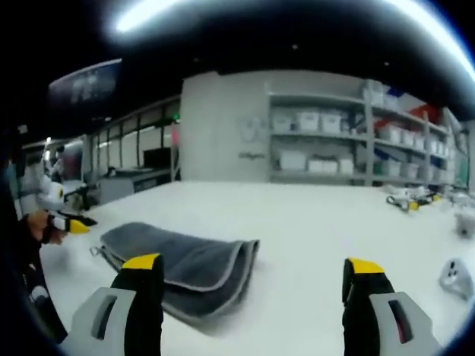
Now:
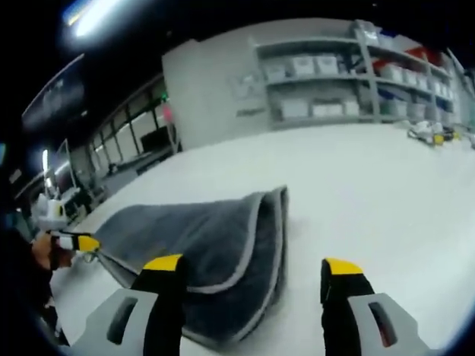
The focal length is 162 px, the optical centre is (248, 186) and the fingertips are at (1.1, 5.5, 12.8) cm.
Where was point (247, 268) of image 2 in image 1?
[225, 283]
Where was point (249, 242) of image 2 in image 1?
[229, 268]
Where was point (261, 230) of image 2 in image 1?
[237, 263]
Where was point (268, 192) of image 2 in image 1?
[246, 241]
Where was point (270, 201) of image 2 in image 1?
[245, 248]
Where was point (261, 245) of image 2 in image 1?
[235, 272]
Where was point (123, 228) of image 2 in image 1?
[131, 241]
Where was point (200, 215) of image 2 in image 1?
[197, 246]
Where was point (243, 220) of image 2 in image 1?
[227, 255]
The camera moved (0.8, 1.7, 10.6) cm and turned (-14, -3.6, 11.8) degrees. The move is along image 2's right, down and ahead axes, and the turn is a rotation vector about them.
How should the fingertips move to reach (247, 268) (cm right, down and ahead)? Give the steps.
In image 1: (225, 283)
Lens distortion: too large to triangulate
Depth ≈ 11.6 cm
Right of the camera ≈ 0.0 cm
Down from the camera ≈ 6.5 cm
Offset = (right, down, depth) − fingertips = (0.0, 6.5, 11.6) − (1.1, 5.5, 12.8) = (-1.1, 1.0, -1.2) cm
Would closing now pinch that exact spot? yes
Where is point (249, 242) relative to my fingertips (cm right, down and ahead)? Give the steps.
In image 1: (229, 268)
Lens distortion: too large to triangulate
Depth ≈ 13.4 cm
Right of the camera ≈ 0.1 cm
Down from the camera ≈ 4.8 cm
Offset = (right, down, depth) − fingertips = (0.1, 4.8, 13.4) − (1.1, 5.5, 12.8) = (-1.0, -0.7, 0.6) cm
Would closing now pinch that exact spot? maybe
